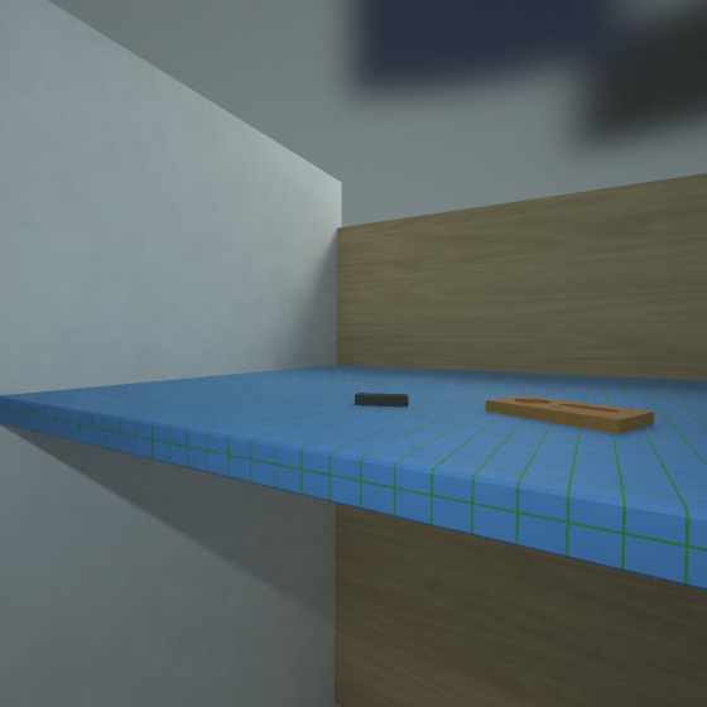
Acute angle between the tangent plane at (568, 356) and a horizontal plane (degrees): 90 deg
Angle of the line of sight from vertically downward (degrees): 88 deg
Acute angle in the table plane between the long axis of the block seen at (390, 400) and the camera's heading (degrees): 79 deg
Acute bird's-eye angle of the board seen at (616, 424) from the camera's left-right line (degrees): 54 deg
